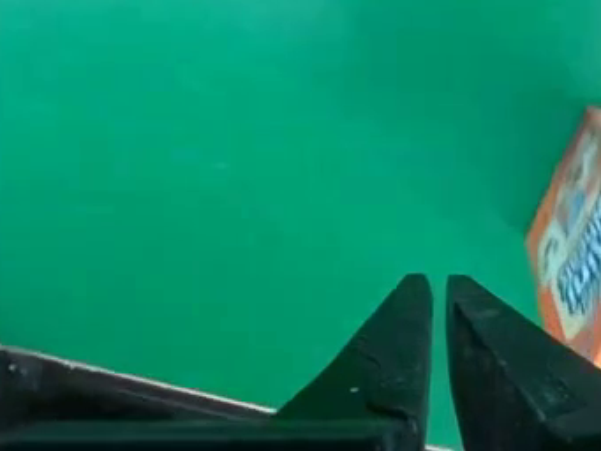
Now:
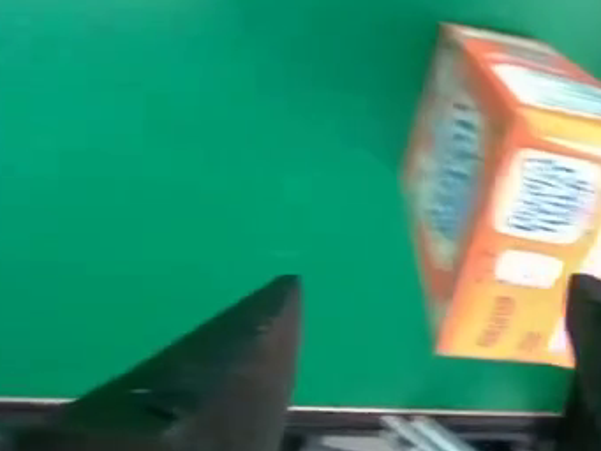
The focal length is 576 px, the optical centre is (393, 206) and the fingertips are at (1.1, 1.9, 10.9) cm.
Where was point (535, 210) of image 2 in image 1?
out of view
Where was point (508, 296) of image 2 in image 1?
out of view
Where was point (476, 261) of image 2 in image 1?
out of view
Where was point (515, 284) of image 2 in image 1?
out of view
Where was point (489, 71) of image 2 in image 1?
out of view
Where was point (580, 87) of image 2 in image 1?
out of view
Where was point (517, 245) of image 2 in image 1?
out of view
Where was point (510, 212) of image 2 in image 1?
out of view
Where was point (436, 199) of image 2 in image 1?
[568, 273]
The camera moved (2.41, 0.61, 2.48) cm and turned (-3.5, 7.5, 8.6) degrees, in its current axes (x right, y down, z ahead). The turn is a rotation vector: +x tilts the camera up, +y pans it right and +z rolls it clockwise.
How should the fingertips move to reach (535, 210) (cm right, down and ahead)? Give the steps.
Same point in image 1: out of view, so can't triangulate
Depth by eye ≈ 13.9 cm
Right of the camera = (x - centre x) × depth / focal length = (535 - 393) × 13.9 / 576 = 3.4 cm
Down from the camera = (y - centre y) × depth / focal length = (210 - 206) × 13.9 / 576 = 0.1 cm
Offset = (right, down, depth) - fingertips = (3.4, 0.1, 13.9) - (1.1, 1.9, 10.9) = (2.3, -1.8, 3.0) cm
Would closing now pinch that exact spot? no
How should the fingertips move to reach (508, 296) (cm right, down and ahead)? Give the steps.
Same point in image 1: out of view, so can't triangulate
Depth by eye ≈ 15.1 cm
Right of the camera = (x - centre x) × depth / focal length = (508 - 393) × 15.1 / 576 = 3.0 cm
Down from the camera = (y - centre y) × depth / focal length = (296 - 206) × 15.1 / 576 = 2.4 cm
Offset = (right, down, depth) - fingertips = (3.0, 2.4, 15.1) - (1.1, 1.9, 10.9) = (1.9, 0.5, 4.2) cm
Would closing now pinch that exact spot? no
